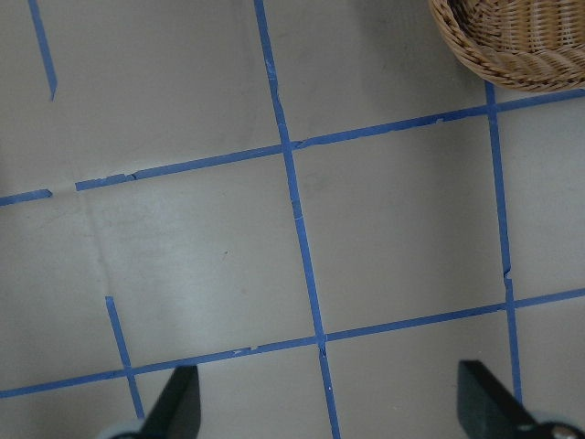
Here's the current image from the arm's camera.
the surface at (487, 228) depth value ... 50.4 cm
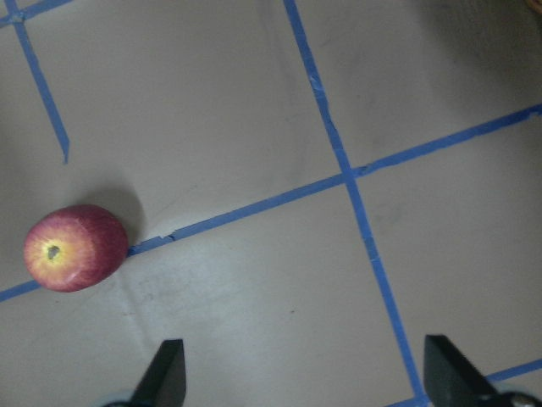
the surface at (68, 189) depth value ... 37.9 cm
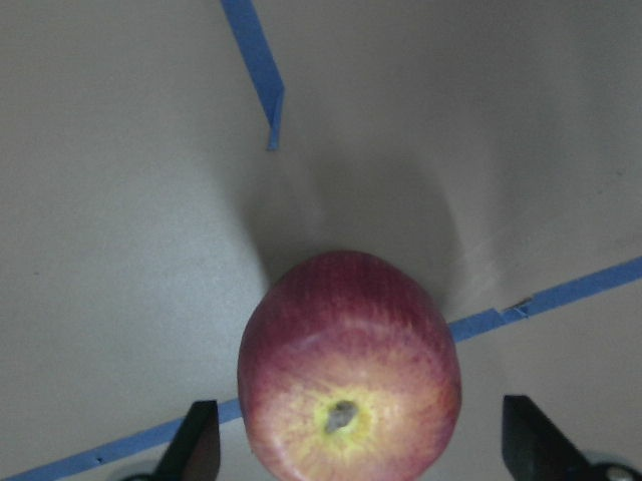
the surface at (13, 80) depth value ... 16.2 cm
